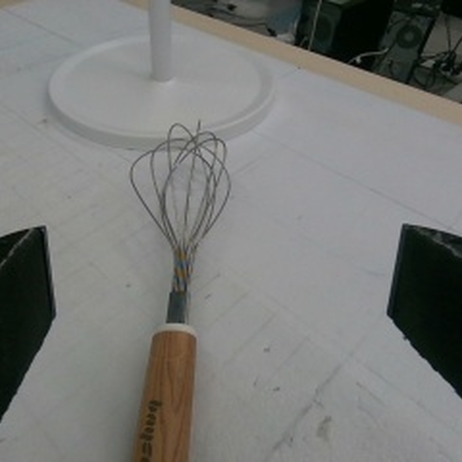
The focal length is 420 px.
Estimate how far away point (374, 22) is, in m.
1.371
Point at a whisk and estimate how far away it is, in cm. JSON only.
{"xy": [178, 174], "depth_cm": 30.6}
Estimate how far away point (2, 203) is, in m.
0.284
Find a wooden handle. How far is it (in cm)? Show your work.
Position in the image: (166, 403)
Edges: (143, 392), (191, 396)
Size in pixels = sqrt((191 - 143)**2 + (396 - 392)**2) = 48 px
Actual size ~ 2.0 cm
Distance = focal length * actual size / size in pixels = 420 * 2.0 / 48 = 17.5 cm
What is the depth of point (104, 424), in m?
0.182
